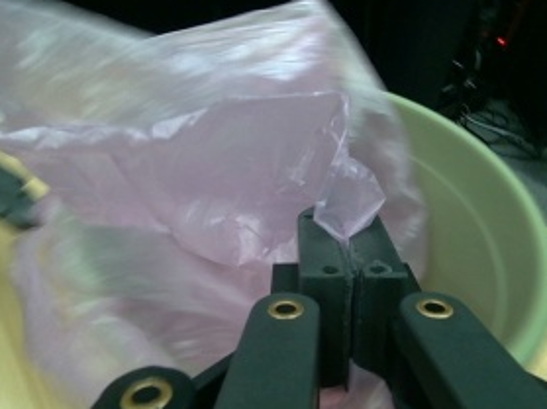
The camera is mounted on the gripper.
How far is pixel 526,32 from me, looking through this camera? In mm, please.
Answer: Around 1699 mm.
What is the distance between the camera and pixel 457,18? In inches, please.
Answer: Somewhere near 57.2 in.
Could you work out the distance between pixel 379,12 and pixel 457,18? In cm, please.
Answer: About 27.5 cm apart.
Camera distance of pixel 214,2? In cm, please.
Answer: The depth is 126.7 cm.
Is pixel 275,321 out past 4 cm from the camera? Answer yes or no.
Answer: yes
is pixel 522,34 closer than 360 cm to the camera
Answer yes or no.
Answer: yes
